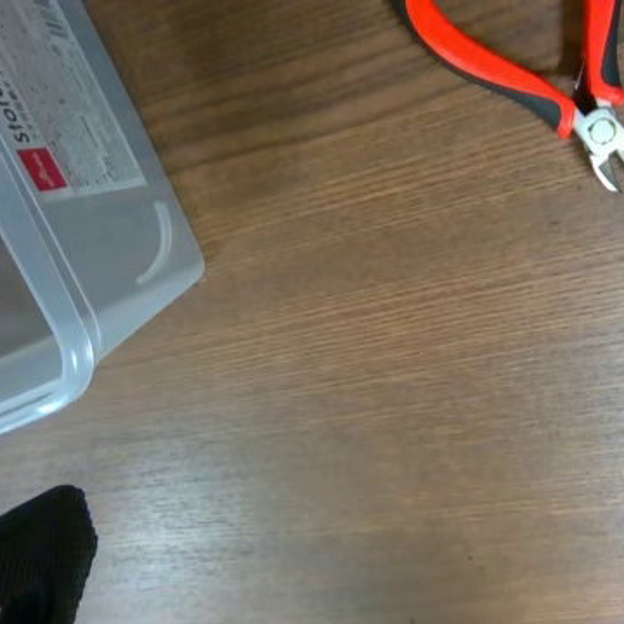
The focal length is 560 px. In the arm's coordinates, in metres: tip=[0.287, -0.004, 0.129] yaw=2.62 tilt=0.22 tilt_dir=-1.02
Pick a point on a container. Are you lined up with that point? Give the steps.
Container: at (73, 234)
Where the gripper would land: (429, 288)
Offset right in the image ≈ -0.094 m
Offset up in the image ≈ 0.033 m
Image right, in the arm's axes = (cos(yaw), sin(yaw)) = (cos(2.62), sin(2.62)) = (-0.867, 0.498)
Image up, in the arm's axes = (-sin(yaw), cos(yaw)) = (-0.498, -0.867)
Move = offset right * image right + offset up * image up = -0.094 * (-0.867, 0.498) + 0.033 * (-0.498, -0.867) = (0.065, -0.075) m
Target = tip + move = (0.287, -0.004) + (0.065, -0.075) = (0.352, -0.079) m
Distance to move = sqrt(0.065^2 + (-0.075)^2) = 0.099 m
Lined up (within 0.02 m)? 0.099 >= 0.02, so no
